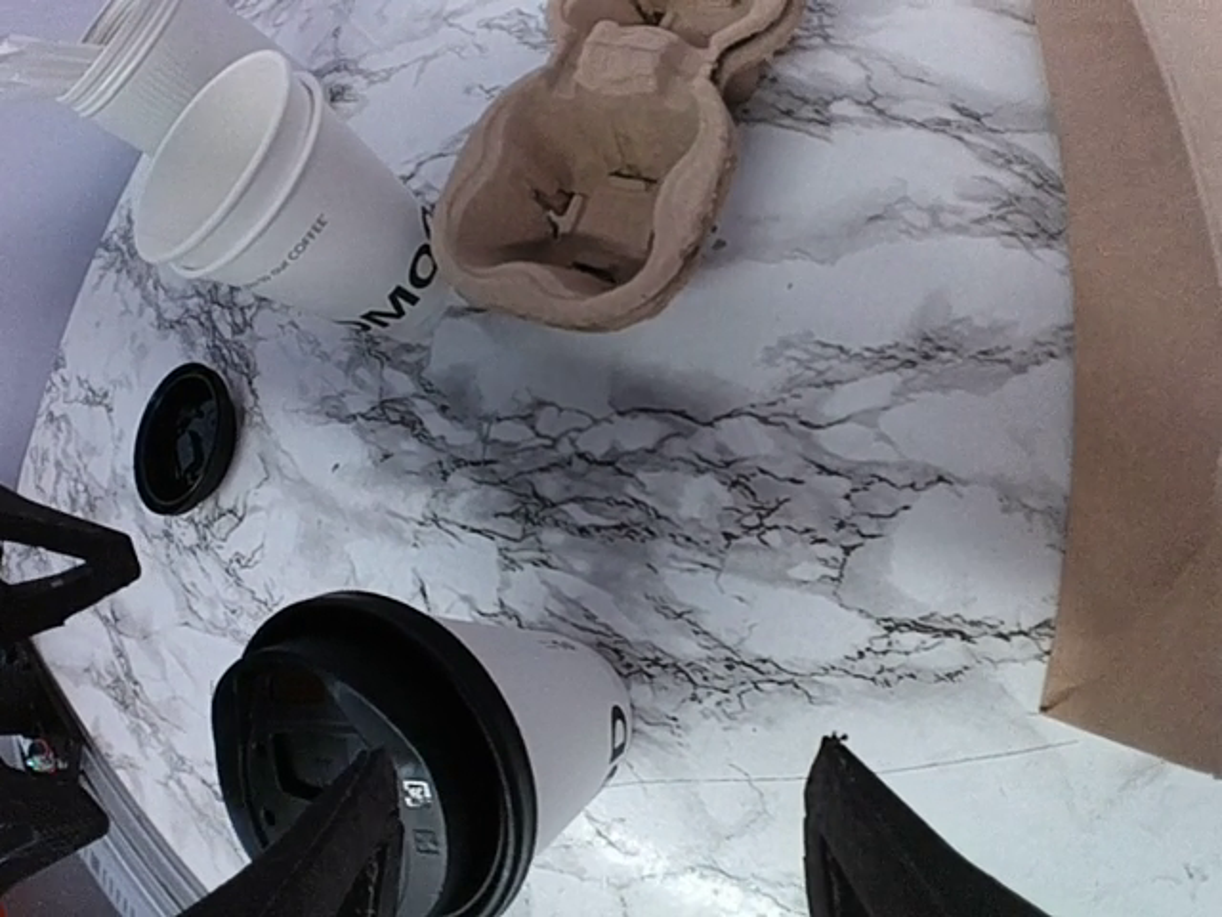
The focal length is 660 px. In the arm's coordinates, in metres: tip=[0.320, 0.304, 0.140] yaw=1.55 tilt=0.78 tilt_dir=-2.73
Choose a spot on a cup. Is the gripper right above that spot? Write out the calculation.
Cup: pixel (503, 725)
Going straight down, the gripper lands at: (744, 687)
Offset right in the image ≈ -0.029 m
Offset up in the image ≈ 0.005 m (measured parallel to the ground, though from here the point appears below the landing spot)
Image right, in the arm's axes = (cos(yaw), sin(yaw)) = (cos(1.55), sin(1.55)) = (0.021, 1.000)
Image up, in the arm's axes = (-sin(yaw), cos(yaw)) = (-1.000, 0.021)
Move = offset right · image right + offset up · image up = -0.029 · (0.021, 1.000) + 0.005 · (-1.000, 0.021) = (-0.006, -0.029) m
New position = tip + move = (0.320, 0.304) + (-0.006, -0.029) = (0.314, 0.275) m
Length of the move = √((-0.006)² + (-0.029)²) = 0.030 m
Lined up (within 0.02 m)? 0.030 ≥ 0.02, so no
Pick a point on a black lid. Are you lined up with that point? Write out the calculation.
Black lid: pixel (188, 425)
Going straight down, the gripper lands at: (744, 687)
Offset right in the image ≈ -0.320 m
Offset up in the image ≈ 0.129 m
Image right, in the arm's axes = (cos(yaw), sin(yaw)) = (cos(1.55), sin(1.55)) = (0.021, 1.000)
Image up, in the arm's axes = (-sin(yaw), cos(yaw)) = (-1.000, 0.021)
Move = offset right · image right + offset up · image up = -0.320 · (0.021, 1.000) + 0.129 · (-1.000, 0.021) = (-0.136, -0.317) m
New position = tip + move = (0.320, 0.304) + (-0.136, -0.317) = (0.184, -0.013) m
Length of the move = √((-0.136)² + (-0.317)²) = 0.345 m
Lined up (within 0.02 m)? 0.345 ≥ 0.02, so no
